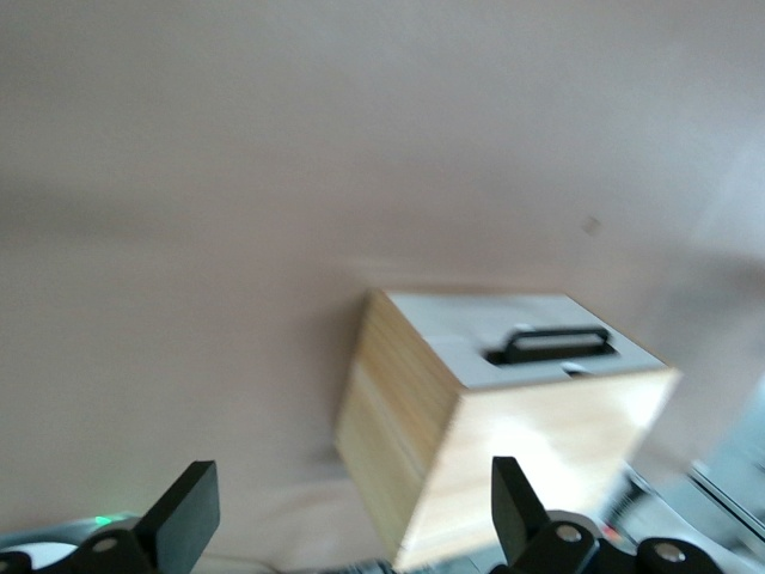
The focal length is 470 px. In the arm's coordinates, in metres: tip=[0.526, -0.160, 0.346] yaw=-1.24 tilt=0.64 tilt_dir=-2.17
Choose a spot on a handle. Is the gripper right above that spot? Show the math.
Handle: pixel (552, 344)
Going straight down, the gripper lands at: (218, 172)
Gap right in the picture ≈ 0.299 m
Gap up in the picture ≈ -0.197 m
Picture right, in the arm's axes = (cos(yaw), sin(yaw)) = (cos(-1.24), sin(-1.24)) = (0.325, -0.946)
Picture up, in the arm's axes = (-sin(yaw), cos(yaw)) = (0.946, 0.325)
Move = gap right × picture right + gap up × picture up = 0.299 × (0.325, -0.946) + (-0.197) × (0.946, 0.325) = (-0.089, -0.347) m
New position = tip + move = (0.526, -0.160) + (-0.089, -0.347) = (0.437, -0.507) m
Distance to move = √((-0.089)² + (-0.347)²) = 0.358 m
Lined up (within 0.02 m)? 0.358 ≥ 0.02, so no
